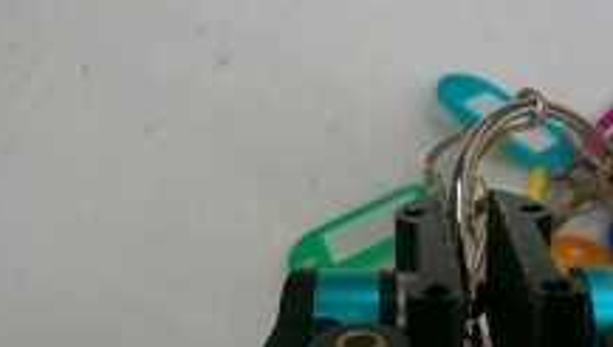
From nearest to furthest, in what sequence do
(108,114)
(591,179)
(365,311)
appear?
(365,311)
(591,179)
(108,114)

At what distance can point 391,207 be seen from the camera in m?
0.176

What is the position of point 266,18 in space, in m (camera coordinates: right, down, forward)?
(-0.012, -0.051, 0.213)

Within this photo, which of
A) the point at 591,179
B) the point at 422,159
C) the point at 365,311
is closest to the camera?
the point at 365,311

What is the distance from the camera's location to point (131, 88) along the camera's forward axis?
0.209 metres

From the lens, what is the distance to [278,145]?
19.3cm

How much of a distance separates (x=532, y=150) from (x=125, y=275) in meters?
0.123

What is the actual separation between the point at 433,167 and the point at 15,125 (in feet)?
0.431

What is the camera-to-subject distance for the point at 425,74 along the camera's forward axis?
0.641 feet

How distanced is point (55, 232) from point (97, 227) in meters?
0.012

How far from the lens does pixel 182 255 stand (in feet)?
0.603

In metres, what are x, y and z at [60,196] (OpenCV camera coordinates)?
(-0.072, 0.007, 0.197)

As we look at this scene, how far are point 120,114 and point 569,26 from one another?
0.147m

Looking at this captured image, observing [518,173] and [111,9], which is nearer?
[518,173]

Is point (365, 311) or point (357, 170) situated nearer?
point (365, 311)

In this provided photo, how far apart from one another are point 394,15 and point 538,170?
72 mm

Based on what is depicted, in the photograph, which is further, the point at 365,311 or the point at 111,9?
the point at 111,9

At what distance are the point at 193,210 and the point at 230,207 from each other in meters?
0.011

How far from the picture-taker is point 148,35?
21.6 cm

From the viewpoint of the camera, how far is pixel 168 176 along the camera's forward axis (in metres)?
0.195

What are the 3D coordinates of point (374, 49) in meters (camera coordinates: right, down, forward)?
(0.023, -0.040, 0.202)

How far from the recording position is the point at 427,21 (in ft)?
0.666

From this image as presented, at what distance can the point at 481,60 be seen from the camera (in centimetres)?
19.4
